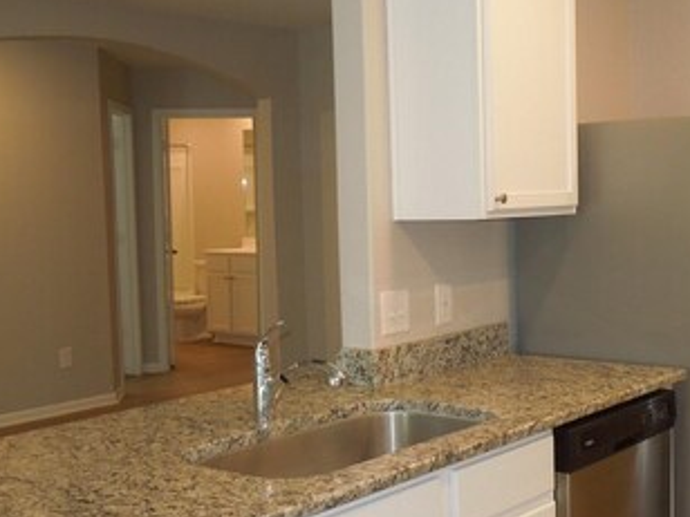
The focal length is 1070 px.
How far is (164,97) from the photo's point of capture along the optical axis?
8592 mm

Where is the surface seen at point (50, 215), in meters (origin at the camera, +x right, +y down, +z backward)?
(-1.83, -0.26, -6.83)

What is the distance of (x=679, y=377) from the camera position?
301 cm

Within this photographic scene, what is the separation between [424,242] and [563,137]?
505mm

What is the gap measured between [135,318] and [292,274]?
6.93 ft

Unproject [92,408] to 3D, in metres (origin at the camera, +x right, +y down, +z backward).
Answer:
(-1.64, 0.98, -7.10)

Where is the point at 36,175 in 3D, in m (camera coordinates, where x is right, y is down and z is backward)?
(-1.89, -0.51, -6.76)

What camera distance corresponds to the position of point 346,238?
2.97m

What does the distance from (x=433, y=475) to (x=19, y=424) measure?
497cm

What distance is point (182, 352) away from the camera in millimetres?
9730

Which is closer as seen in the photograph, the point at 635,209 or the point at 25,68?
the point at 635,209

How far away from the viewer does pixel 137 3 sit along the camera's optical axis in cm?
565

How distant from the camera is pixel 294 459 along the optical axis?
2.60 metres

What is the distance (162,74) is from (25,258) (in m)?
2.43

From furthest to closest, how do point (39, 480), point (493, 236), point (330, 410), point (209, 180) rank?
point (209, 180), point (493, 236), point (330, 410), point (39, 480)

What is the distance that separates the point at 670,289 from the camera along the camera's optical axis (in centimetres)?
309

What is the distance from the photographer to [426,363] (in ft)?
10.2

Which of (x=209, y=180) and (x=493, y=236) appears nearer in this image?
(x=493, y=236)

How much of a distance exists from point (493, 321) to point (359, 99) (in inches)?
36.2

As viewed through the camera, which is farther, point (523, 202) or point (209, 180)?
point (209, 180)

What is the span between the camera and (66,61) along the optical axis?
688cm

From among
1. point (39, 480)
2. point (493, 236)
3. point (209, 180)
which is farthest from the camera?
point (209, 180)

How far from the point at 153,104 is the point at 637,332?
20.0 ft
